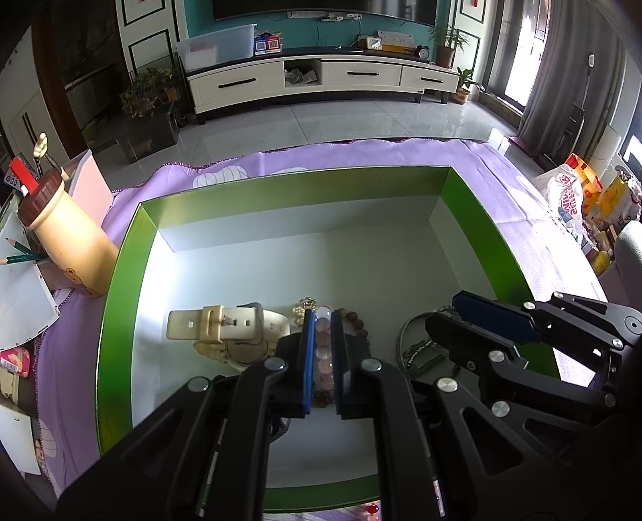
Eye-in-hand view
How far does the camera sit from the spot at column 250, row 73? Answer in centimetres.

117.6cm.

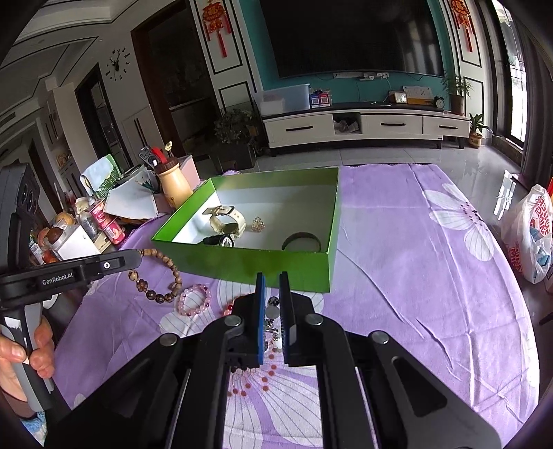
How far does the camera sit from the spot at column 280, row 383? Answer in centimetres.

17.4cm.

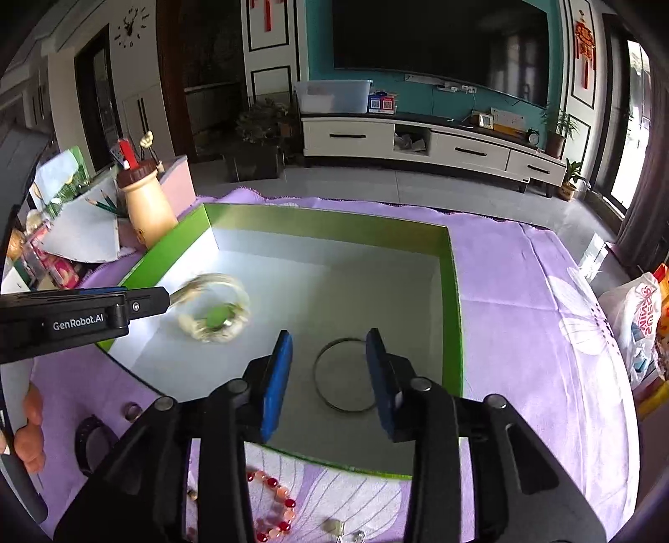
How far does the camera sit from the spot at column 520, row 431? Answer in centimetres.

4.8cm.

